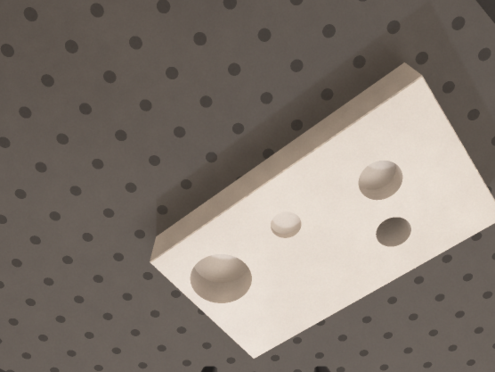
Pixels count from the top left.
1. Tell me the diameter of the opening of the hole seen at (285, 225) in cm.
1.5
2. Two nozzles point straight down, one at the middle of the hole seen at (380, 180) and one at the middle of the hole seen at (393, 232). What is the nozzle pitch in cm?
3.0
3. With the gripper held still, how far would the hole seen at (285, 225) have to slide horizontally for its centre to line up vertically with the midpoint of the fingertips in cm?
1.6
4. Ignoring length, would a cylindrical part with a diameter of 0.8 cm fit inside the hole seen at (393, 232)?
yep
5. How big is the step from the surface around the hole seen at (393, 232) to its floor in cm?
2.1
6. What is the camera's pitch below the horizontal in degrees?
63
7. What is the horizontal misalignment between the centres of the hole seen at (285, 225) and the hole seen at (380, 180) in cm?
4.9
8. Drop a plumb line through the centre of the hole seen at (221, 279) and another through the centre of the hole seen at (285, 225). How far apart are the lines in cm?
4.6
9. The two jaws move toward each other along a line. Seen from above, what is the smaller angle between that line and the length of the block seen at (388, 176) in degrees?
36
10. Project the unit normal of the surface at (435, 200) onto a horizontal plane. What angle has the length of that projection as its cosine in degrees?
90
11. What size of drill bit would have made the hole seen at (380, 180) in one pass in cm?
2.1
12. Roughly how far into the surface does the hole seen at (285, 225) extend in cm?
0.4
